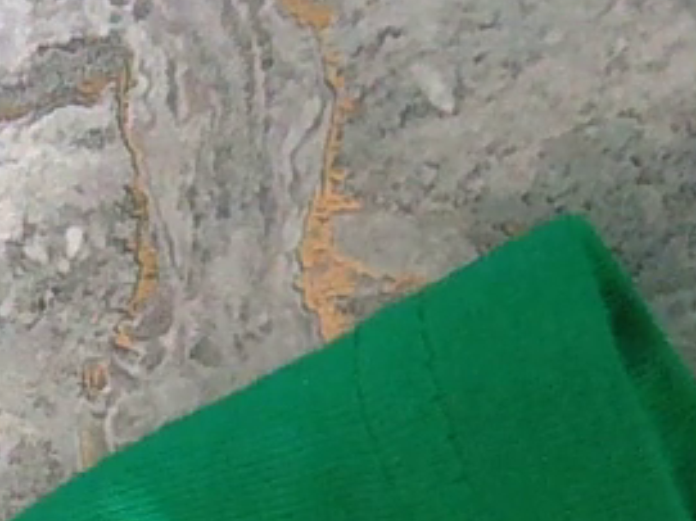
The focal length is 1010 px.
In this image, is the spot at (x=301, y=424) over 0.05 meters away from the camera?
yes
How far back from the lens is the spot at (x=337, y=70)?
It's 9.3 centimeters away.
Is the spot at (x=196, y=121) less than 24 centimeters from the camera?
yes
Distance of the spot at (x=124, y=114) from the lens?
About 9.8 centimeters from the camera.
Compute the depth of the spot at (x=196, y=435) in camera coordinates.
Roughly 9.3 centimeters.
